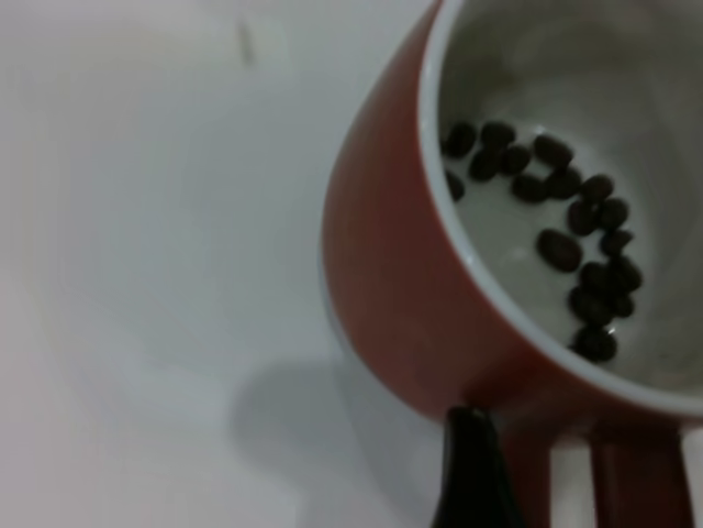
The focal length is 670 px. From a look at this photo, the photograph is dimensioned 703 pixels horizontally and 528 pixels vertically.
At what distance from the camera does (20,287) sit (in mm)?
171

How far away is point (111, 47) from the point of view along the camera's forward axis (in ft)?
0.605

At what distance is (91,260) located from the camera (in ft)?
0.573

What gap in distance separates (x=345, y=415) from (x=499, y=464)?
7.9 centimetres

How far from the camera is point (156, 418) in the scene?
17.0cm

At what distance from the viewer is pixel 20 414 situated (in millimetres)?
166

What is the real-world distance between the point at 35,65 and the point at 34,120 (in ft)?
0.051

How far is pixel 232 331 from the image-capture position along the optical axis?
0.176 meters

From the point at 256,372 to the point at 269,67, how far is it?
0.279 feet

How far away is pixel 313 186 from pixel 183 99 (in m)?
0.043

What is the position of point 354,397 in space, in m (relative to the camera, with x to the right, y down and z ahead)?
(0.002, 0.034, 0.178)

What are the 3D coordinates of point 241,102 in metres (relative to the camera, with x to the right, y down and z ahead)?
(-0.029, -0.046, 0.187)

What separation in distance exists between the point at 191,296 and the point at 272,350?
26mm

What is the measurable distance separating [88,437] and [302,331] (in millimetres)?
59

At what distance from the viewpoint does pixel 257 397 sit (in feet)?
0.572

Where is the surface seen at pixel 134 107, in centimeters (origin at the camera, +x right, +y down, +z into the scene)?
(-5.7, -4.4, 18.3)

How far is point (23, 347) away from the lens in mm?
169

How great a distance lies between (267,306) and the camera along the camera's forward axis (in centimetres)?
17.9
